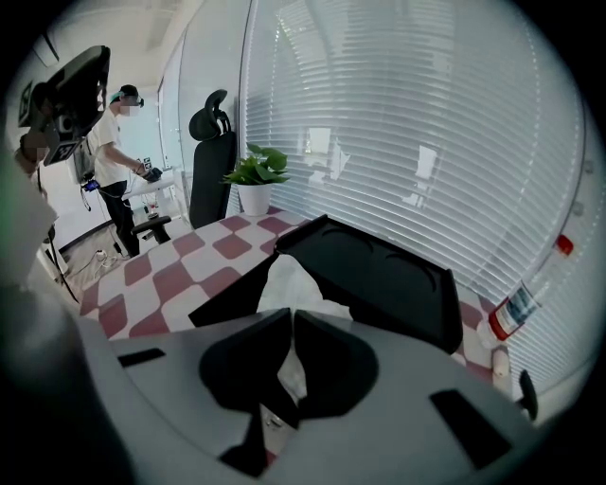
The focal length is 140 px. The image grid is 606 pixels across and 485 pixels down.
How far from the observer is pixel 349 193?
1.276ft

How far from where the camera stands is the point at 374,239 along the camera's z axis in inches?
9.43

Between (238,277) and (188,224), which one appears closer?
(238,277)

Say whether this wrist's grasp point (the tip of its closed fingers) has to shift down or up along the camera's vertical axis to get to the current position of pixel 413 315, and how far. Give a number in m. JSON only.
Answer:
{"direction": "down", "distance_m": 0.031}

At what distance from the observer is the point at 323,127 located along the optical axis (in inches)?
13.45

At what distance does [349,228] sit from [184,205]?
1.057 m

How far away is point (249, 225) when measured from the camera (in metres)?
0.388

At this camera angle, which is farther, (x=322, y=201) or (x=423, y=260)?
(x=322, y=201)

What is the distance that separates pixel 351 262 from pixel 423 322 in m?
0.118

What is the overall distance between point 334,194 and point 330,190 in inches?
0.67

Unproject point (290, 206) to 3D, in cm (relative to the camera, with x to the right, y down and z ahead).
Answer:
(-3.4, -13.7, 54.5)

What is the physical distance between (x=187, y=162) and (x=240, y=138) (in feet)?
2.955

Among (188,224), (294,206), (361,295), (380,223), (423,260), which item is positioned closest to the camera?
(361,295)

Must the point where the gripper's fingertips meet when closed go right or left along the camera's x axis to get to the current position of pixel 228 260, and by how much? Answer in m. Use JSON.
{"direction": "left", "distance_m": 0.134}

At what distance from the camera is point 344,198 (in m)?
0.406

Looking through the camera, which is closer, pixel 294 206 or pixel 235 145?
pixel 235 145

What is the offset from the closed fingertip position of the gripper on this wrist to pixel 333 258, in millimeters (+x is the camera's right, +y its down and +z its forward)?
(56, -30, 93)

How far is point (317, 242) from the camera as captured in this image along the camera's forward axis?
23.0 centimetres

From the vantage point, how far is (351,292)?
148mm

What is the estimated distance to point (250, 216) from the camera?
439 millimetres

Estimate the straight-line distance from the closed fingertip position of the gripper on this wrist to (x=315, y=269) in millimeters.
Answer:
74

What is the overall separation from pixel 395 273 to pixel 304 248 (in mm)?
138

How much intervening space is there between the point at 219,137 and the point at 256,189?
0.967 feet

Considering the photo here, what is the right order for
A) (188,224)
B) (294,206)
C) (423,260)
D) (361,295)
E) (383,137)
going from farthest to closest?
(188,224), (294,206), (383,137), (423,260), (361,295)

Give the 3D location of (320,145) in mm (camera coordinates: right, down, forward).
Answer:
(63, -286, 373)

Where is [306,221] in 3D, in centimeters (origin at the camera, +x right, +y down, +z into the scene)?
(2.3, -6.8, 45.5)

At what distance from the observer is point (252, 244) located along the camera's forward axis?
0.320m
